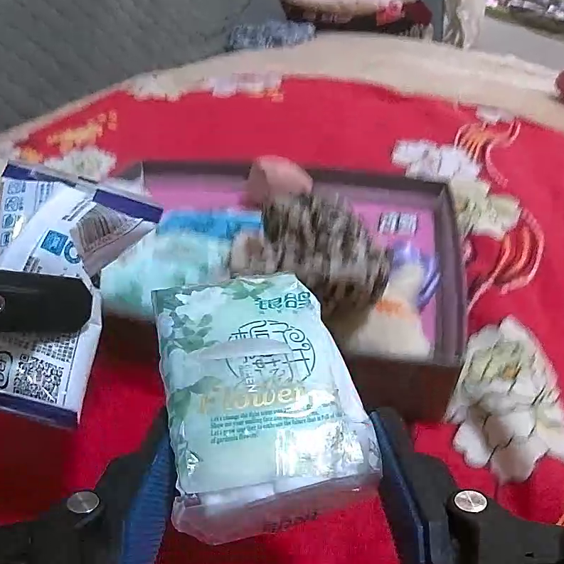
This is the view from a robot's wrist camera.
the grey padded headboard vs the tray farther: The grey padded headboard.
gripper opening for the pale green packet: 4.8 cm.
straight-line distance the tray at (417, 387) to the pale green packet at (271, 429): 10.7 cm.
